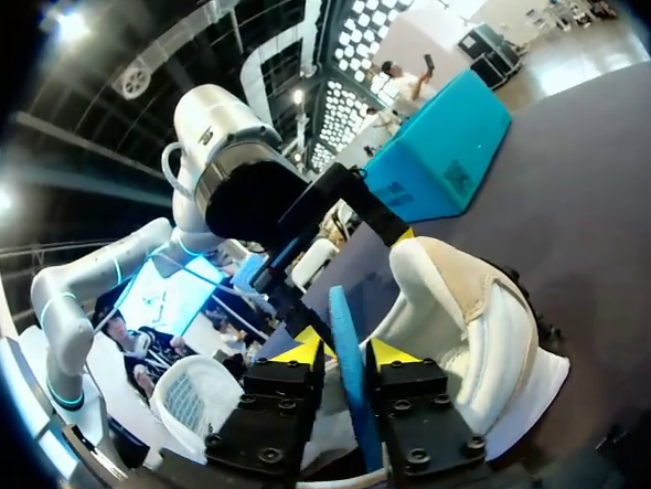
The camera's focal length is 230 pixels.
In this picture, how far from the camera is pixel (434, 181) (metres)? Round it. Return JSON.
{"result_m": 0.29}
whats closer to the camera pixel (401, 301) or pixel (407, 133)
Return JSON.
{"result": "pixel (401, 301)"}
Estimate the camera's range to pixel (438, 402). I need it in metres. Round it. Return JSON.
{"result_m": 0.06}
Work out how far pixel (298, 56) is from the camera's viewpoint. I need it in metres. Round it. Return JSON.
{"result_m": 5.24}
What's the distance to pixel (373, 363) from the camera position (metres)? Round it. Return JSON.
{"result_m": 0.09}
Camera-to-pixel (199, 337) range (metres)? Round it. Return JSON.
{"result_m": 3.05}
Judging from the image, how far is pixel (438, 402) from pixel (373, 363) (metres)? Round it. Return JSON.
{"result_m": 0.03}
